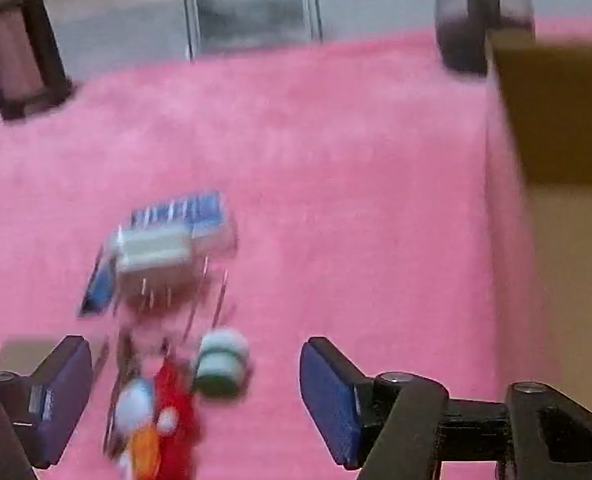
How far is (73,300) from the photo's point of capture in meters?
0.460

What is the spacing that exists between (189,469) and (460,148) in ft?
1.213

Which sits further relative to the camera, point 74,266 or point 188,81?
point 188,81

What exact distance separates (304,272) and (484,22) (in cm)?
41.2

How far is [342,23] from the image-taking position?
3.073 ft

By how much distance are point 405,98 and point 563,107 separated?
0.255 meters

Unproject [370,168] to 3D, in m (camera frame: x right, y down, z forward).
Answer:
(0.067, -0.064, 0.544)

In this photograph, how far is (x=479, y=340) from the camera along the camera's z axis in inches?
13.91

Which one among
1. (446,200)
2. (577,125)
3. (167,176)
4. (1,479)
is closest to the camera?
(1,479)

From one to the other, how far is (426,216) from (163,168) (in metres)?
0.283

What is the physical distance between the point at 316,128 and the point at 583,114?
28.6 cm

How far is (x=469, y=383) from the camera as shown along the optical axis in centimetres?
32.9

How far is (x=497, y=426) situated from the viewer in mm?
91

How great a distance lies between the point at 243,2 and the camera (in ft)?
2.950

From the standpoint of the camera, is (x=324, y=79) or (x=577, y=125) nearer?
(x=577, y=125)

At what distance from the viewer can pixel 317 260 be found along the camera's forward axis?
449 mm

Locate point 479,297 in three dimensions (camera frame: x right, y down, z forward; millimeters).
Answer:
(119, 38, 383)

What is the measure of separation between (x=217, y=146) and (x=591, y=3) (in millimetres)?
720

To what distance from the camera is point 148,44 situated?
3.445 ft

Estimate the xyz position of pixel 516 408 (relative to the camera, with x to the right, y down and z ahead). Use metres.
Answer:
(0.035, 0.026, 0.088)

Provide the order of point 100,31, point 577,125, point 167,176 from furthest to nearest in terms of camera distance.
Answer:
point 100,31 → point 167,176 → point 577,125

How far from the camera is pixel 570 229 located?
429 millimetres

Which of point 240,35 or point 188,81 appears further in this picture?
point 240,35
